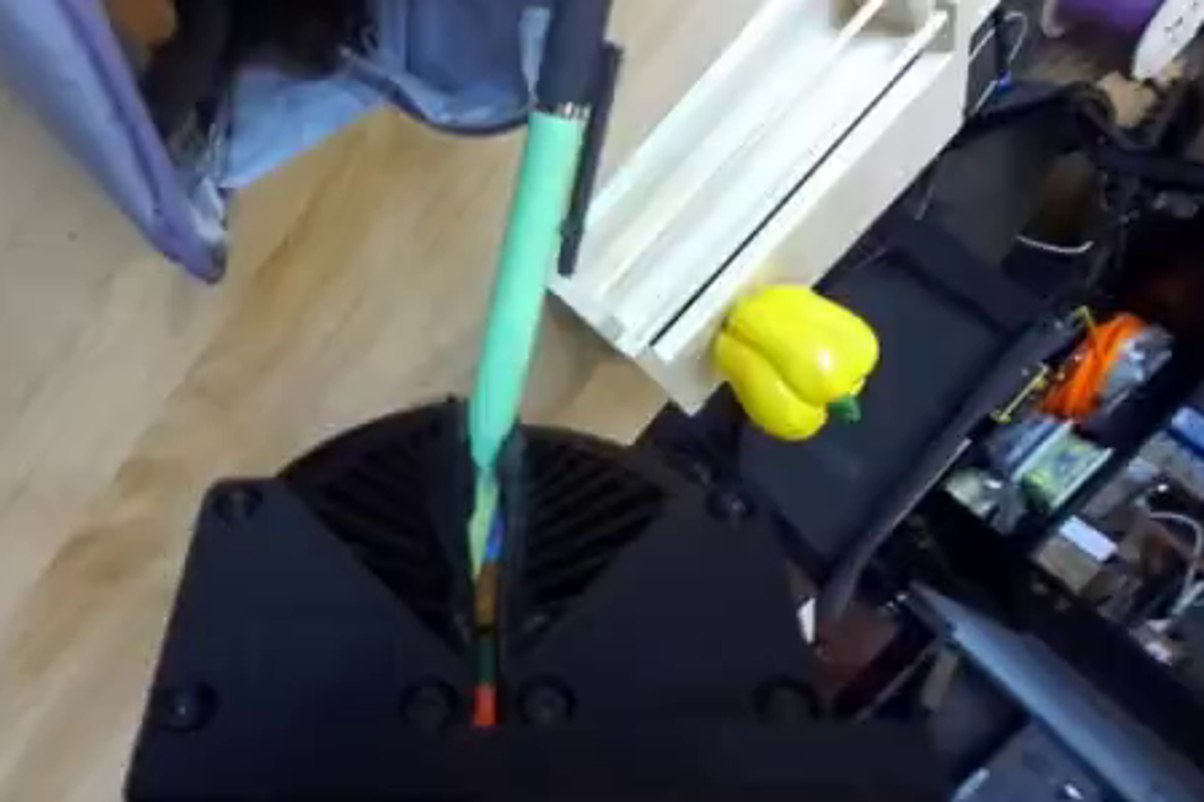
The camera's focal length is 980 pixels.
Q1. What depth would a depth sensor at the camera report for the bag seen at (65,71) in inches?
A1. Estimated at 6.2 inches.

Q2. What depth would a depth sensor at the camera report for the white tray seen at (784,151) in inches?
A2. Estimated at 16.0 inches.

Q3. What depth would a depth sensor at the camera report for the yellow toy pepper seen at (797,355) in inches?
A3. Estimated at 15.1 inches.

Q4. how far away is the bag seen at (65,71) from the yellow toy pepper seen at (797,355)
Measure in inches.
A4. The distance is about 11.8 inches.

Q5. Quick one: is the yellow toy pepper seen at (797,355) under 3 inches wide?
A5. yep

